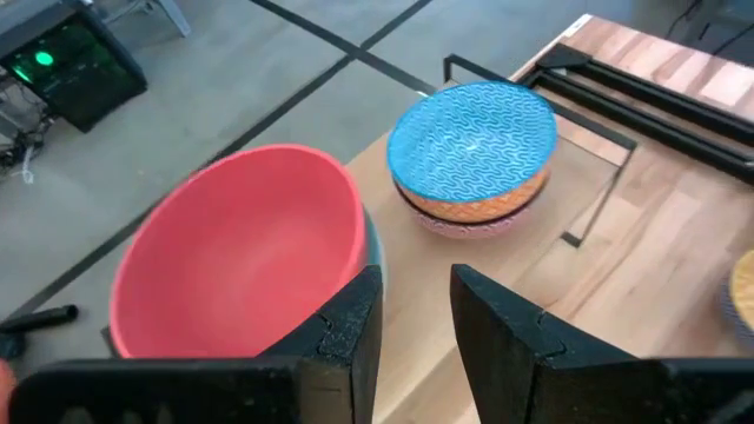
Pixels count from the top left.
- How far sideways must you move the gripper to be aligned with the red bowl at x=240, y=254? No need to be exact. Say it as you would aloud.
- One hundred twelve millimetres left
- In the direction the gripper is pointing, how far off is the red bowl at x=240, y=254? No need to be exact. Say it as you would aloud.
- One hundred fifty-five millimetres
